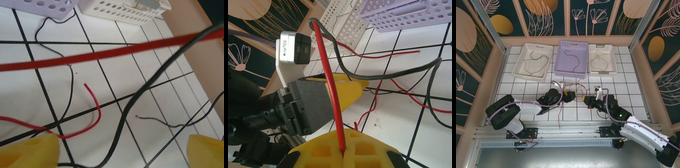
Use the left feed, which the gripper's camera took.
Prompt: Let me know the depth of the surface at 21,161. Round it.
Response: Around 0.07 m.

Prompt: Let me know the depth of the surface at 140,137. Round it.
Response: Around 0.26 m.

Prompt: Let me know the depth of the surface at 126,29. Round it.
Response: Around 0.38 m.

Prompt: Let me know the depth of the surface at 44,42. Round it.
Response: Around 0.23 m.

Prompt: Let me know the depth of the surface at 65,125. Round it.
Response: Around 0.20 m.

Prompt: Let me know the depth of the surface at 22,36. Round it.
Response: Around 0.21 m.

